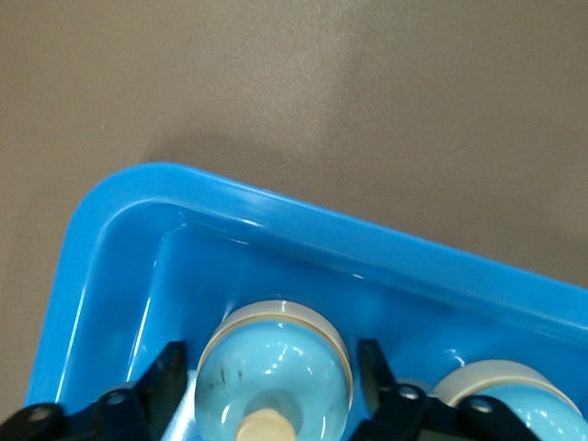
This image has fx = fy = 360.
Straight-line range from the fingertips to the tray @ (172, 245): 2.6 in.
